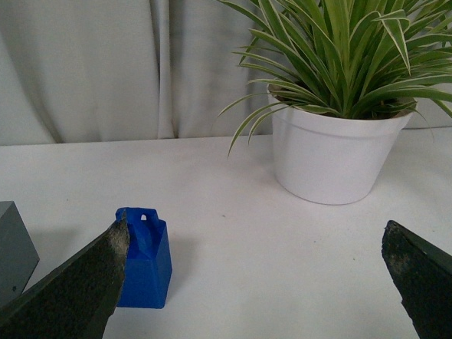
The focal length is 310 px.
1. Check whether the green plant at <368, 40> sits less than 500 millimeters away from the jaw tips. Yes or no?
yes
